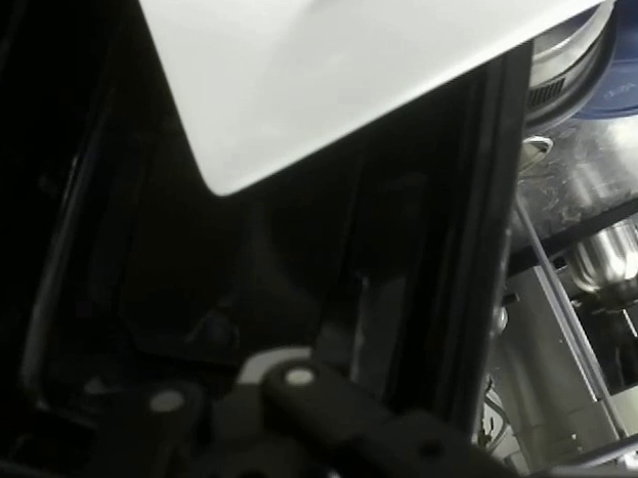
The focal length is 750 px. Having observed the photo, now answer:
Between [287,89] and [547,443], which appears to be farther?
[547,443]

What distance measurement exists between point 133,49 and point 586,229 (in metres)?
1.542

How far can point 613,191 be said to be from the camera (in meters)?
1.451

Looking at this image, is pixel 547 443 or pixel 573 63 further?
pixel 547 443

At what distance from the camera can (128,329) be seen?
0.725ft

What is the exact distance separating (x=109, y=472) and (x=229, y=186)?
80 mm

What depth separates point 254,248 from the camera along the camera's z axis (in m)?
0.219

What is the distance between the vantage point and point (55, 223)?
0.729 ft

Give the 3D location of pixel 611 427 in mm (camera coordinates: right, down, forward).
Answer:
(622, 404, 1544)

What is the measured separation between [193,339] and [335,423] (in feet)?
0.396

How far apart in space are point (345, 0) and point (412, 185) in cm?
4.8

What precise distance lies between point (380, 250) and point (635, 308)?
5.834 feet

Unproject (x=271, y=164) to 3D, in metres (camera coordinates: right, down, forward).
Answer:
(-0.010, -0.016, 0.166)

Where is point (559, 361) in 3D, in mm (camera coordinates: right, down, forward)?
(541, 279, 1648)

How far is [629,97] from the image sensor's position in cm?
35.3

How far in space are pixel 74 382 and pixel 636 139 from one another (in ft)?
3.691

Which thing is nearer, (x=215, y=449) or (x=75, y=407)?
(x=215, y=449)

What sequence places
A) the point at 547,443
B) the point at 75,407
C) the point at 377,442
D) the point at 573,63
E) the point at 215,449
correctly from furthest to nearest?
the point at 547,443 > the point at 573,63 > the point at 75,407 > the point at 215,449 > the point at 377,442

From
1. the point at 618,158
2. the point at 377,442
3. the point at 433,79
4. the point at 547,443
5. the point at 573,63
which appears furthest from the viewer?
the point at 547,443

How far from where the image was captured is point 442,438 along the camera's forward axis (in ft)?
0.303

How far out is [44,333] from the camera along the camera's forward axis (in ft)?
0.702

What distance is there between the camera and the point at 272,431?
11.5 centimetres

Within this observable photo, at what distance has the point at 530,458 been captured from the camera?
1.724 metres
